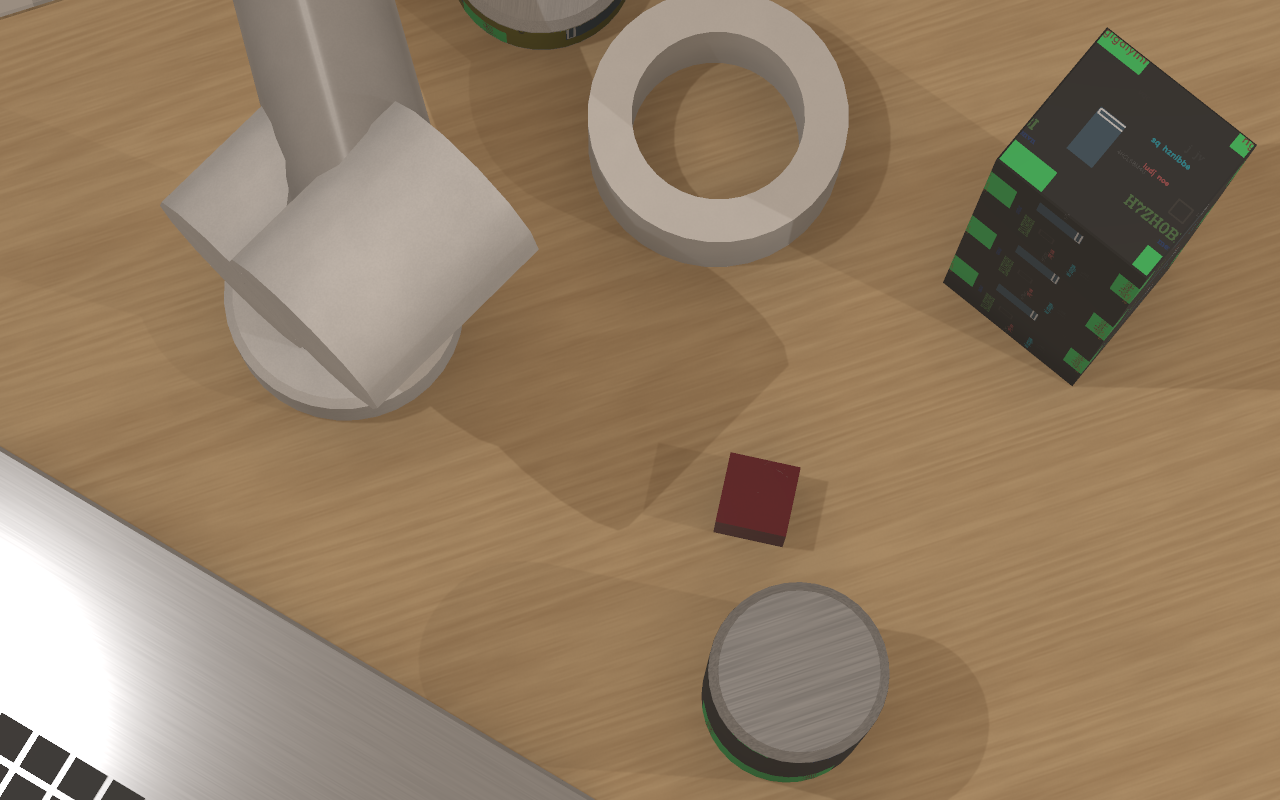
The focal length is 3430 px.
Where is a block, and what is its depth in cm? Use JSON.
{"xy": [757, 499], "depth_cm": 148.7}
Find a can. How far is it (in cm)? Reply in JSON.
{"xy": [794, 681], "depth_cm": 139.4}
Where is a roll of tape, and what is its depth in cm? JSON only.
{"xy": [754, 49], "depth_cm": 152.2}
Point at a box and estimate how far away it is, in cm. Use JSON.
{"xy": [1093, 205], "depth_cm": 132.2}
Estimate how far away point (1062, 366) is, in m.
1.51
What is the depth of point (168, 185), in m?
1.54
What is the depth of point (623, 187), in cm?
149.6
